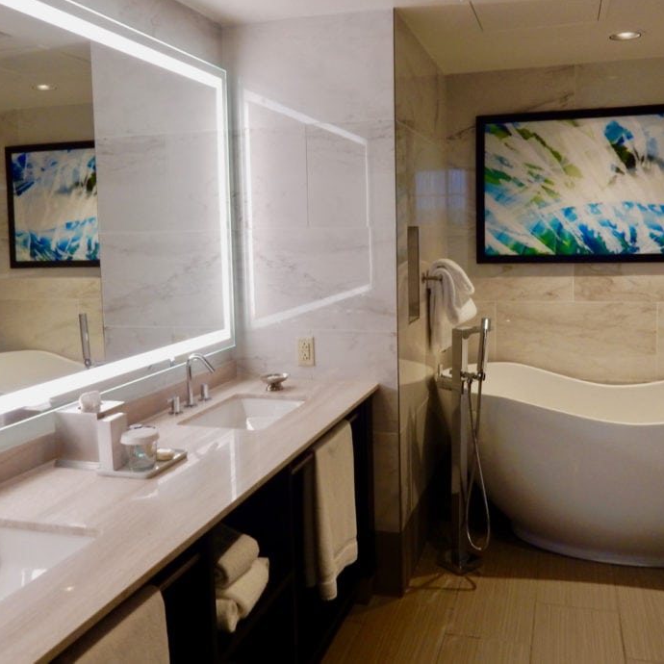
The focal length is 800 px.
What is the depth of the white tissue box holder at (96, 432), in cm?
210.5
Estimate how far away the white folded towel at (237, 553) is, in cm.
201.0
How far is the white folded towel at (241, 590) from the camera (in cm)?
198.7
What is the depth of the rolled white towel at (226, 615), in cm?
190.7
